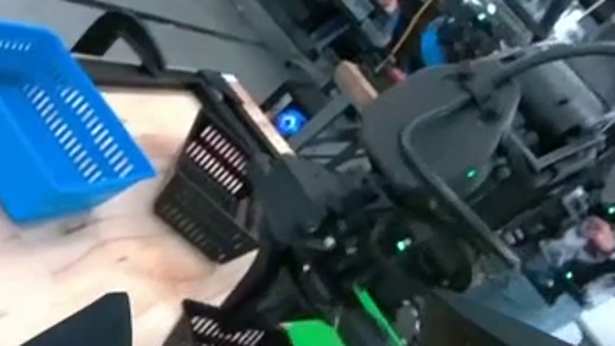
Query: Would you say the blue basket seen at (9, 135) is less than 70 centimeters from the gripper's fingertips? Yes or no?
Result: Yes
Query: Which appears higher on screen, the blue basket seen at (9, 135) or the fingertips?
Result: The blue basket seen at (9, 135)
